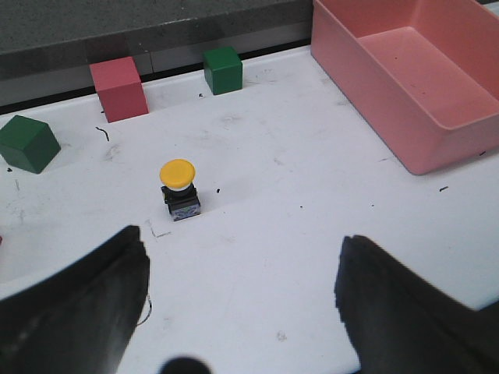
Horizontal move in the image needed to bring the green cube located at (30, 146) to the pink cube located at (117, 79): right.
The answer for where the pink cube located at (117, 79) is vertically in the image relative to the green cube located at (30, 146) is up.
